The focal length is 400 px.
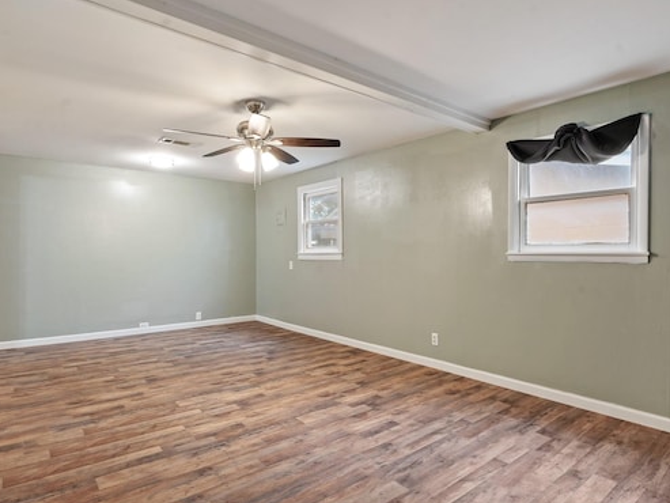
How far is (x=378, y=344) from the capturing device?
483 cm

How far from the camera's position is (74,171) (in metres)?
5.35

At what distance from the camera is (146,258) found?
19.4 feet

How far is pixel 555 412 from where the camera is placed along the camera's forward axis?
3055mm

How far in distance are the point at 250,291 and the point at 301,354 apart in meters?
2.54

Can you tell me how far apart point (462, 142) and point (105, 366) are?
14.4 feet

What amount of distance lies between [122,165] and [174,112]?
255cm

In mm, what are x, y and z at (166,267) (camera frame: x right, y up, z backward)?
(-2614, -249, -6110)

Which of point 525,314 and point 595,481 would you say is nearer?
point 595,481

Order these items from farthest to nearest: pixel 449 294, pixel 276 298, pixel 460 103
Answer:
1. pixel 276 298
2. pixel 449 294
3. pixel 460 103

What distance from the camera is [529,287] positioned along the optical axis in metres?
3.48

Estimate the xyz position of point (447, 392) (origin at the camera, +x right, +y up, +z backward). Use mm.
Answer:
(990, -1240, -3478)

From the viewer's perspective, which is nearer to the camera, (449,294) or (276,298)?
(449,294)

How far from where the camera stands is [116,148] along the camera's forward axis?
4667mm

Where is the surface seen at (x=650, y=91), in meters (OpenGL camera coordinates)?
(2.21, 1.12, -2.89)

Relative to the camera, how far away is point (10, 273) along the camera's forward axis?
4.89 meters

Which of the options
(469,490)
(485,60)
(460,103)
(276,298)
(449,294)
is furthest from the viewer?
(276,298)

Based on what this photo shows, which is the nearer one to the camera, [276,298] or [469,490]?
[469,490]

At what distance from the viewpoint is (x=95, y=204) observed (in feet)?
18.0

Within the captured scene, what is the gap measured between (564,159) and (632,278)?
39.9 inches

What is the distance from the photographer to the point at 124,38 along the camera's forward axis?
7.54 feet

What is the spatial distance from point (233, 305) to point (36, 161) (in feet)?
11.2

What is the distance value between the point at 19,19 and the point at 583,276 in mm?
4016
